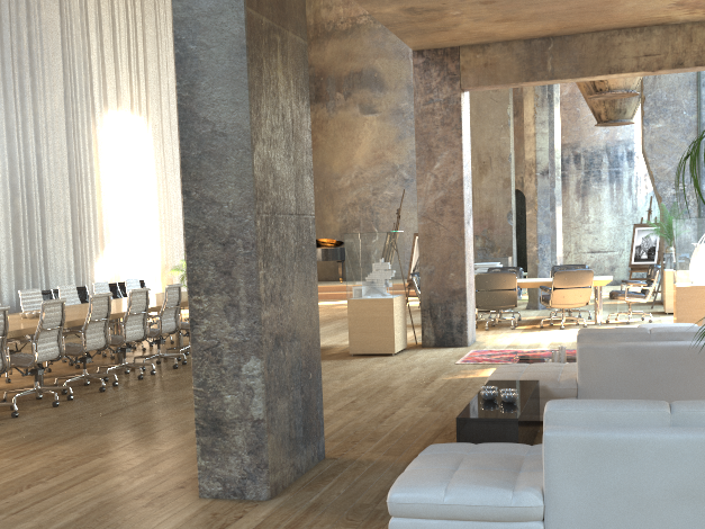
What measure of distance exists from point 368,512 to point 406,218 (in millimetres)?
21988

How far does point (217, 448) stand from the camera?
564cm

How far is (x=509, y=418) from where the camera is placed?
587 cm

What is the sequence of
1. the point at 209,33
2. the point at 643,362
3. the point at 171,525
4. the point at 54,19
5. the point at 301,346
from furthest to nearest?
the point at 54,19 → the point at 643,362 → the point at 301,346 → the point at 209,33 → the point at 171,525

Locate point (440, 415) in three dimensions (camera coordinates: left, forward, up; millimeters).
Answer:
(-717, 8062, -1241)

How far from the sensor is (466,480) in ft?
14.5

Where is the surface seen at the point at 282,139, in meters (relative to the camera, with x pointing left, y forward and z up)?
(0.42, 6.02, 0.75)

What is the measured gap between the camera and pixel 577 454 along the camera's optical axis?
13.7 ft

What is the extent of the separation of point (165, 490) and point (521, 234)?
2185cm

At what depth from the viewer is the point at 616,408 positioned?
14.0ft

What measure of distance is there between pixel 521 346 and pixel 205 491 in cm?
782

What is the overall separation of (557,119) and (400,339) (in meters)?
12.1

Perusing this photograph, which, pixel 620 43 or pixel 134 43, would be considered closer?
pixel 620 43

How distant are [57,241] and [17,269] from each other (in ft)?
4.86

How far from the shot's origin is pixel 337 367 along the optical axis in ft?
37.4

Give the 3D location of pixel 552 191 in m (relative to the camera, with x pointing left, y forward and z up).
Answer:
(-4.07, 20.55, 1.46)

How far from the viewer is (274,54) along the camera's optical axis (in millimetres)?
5938

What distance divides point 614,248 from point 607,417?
22.1 m

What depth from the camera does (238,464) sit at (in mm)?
5604

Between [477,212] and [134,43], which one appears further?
[134,43]

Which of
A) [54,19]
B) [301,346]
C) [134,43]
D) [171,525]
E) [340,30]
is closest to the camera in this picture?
[171,525]

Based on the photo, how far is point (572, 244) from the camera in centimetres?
2574
